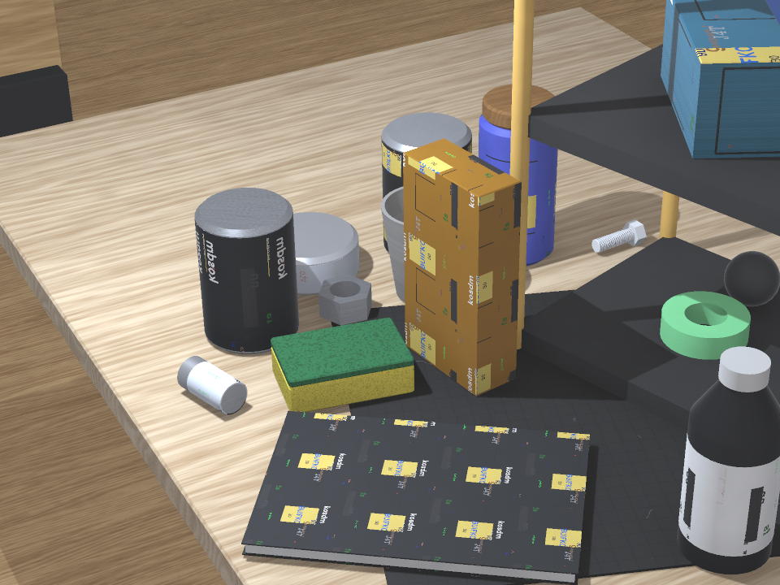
The surface at (x=241, y=551) and the ball seen at (x=751, y=278): which is further from the camera? Answer: the ball seen at (x=751, y=278)
The surface at (x=74, y=401) and the box seen at (x=461, y=264): which is further from the camera? Answer: the surface at (x=74, y=401)
The surface at (x=381, y=397) and the surface at (x=767, y=365): which is further from the camera? Answer: the surface at (x=381, y=397)
The book seen at (x=423, y=497) and the surface at (x=593, y=284): which is further from the camera? Answer: the surface at (x=593, y=284)
